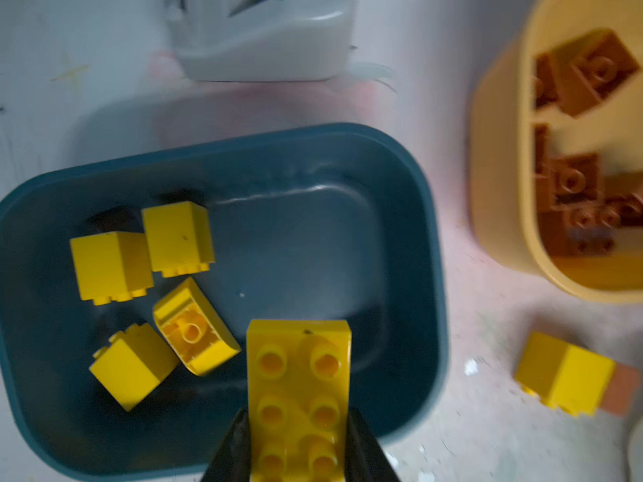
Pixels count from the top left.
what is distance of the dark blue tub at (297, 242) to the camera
Estimated at 20.3cm.
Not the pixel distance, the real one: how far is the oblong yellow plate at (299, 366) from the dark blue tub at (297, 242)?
I get 13.0cm.
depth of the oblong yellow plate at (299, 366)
7.7cm or so.
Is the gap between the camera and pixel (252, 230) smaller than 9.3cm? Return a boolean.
false
